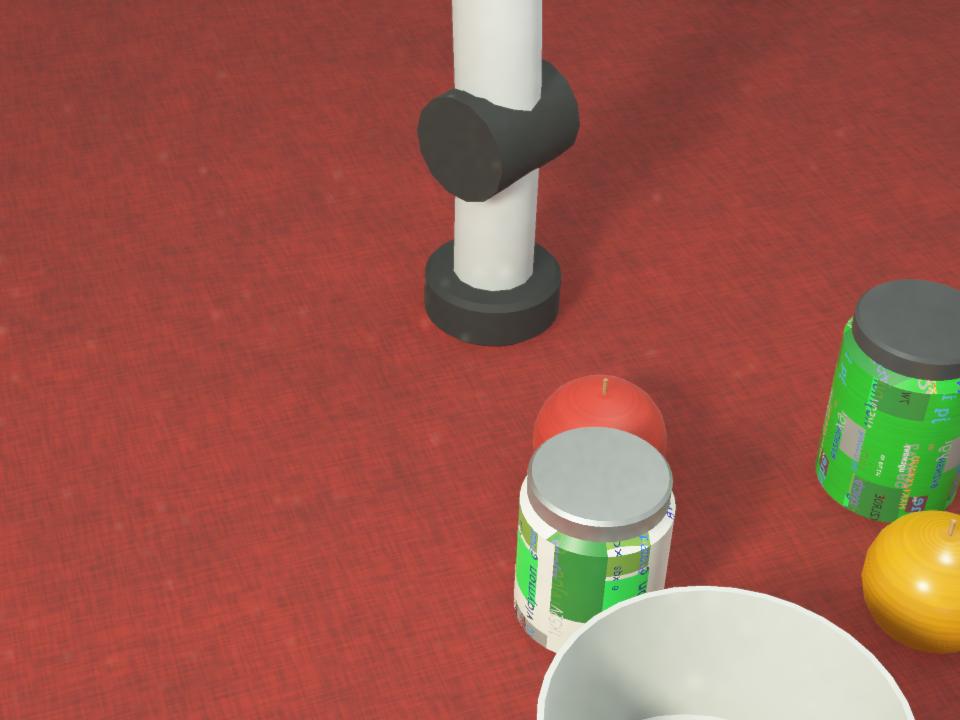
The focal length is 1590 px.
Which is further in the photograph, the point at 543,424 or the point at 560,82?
the point at 560,82

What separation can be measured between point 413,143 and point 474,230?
0.833ft

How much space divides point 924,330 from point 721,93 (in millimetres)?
499

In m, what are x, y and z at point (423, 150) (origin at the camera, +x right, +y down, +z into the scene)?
(-0.036, -0.132, 1.006)

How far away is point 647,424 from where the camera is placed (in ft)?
2.99

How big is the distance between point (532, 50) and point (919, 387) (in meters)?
0.30

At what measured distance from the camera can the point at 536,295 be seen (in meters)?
1.05

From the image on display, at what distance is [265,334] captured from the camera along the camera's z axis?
106.7 cm

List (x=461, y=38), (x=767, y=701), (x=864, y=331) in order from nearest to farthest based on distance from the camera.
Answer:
(x=767, y=701) → (x=864, y=331) → (x=461, y=38)

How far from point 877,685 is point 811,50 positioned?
79.3 cm

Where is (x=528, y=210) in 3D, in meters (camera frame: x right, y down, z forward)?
(0.031, -0.096, 1.024)

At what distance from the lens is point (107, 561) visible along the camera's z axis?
902 mm

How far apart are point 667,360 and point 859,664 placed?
1.135 feet

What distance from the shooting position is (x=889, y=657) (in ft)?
2.83

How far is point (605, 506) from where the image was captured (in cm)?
79.9

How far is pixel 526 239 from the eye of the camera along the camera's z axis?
103.8cm

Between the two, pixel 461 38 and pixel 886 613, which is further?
pixel 461 38

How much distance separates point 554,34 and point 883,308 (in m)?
0.59

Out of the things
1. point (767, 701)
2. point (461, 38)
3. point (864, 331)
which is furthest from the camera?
point (461, 38)

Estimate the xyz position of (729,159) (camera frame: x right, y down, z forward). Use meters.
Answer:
(0.197, -0.158, 1.255)

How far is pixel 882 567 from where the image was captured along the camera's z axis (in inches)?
33.16

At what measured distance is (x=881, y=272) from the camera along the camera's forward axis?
1142 millimetres
